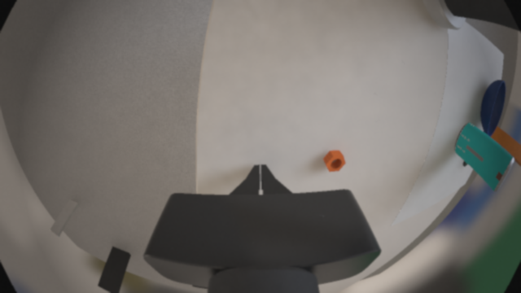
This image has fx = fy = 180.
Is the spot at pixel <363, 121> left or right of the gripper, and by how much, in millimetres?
100 right
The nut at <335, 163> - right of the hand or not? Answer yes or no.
yes
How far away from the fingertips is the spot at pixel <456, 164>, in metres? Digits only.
0.420
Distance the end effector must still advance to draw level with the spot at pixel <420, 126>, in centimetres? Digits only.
0.9
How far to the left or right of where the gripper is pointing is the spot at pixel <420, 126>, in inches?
7.9 right
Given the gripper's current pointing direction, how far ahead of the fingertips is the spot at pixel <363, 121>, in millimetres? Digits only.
5
